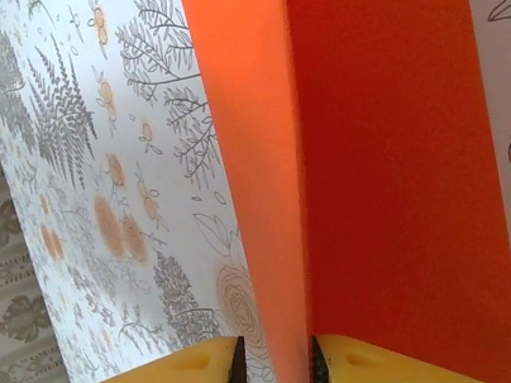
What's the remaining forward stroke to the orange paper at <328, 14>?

5.0 cm from the fingertips.

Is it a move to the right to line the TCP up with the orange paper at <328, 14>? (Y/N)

Y.

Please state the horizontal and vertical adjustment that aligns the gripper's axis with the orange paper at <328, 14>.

Go 1.2 cm to the right and 5.6 cm up.

